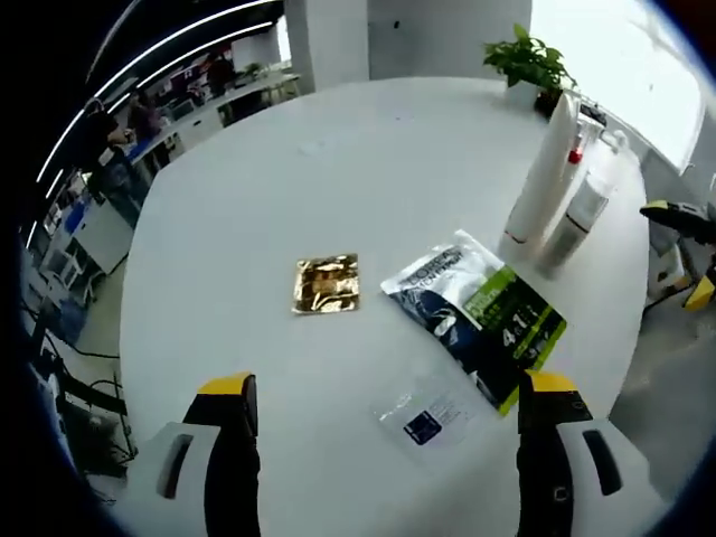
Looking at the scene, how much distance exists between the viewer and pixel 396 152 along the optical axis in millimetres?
365

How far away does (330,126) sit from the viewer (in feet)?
1.50

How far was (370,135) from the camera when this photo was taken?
0.41m

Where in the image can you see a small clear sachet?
(429, 416)

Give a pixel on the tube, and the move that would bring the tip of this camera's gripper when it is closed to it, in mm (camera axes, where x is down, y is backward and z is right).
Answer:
(545, 168), offset (-133, -12, 128)

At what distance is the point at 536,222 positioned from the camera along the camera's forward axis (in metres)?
0.18

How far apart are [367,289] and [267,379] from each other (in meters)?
0.12

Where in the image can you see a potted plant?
[531, 62]

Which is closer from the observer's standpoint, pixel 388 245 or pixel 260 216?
pixel 388 245

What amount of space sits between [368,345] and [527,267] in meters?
0.19

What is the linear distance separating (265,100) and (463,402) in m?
3.21

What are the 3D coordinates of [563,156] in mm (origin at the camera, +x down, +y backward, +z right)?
(-91, -123, 138)

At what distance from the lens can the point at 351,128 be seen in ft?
1.45

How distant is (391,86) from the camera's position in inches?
28.28

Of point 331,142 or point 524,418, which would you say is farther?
point 331,142

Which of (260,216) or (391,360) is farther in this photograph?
(260,216)

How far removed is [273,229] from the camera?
27.3 cm

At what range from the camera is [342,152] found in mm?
374

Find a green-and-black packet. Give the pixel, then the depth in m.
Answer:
(481,313), 0.198 m

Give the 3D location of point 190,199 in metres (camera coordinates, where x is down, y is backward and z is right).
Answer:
(-0.155, -0.346, -0.388)

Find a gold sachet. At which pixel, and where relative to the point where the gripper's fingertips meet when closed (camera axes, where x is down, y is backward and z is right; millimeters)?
(326, 283), offset (-43, -102, -52)

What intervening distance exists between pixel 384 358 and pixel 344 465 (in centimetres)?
9.7
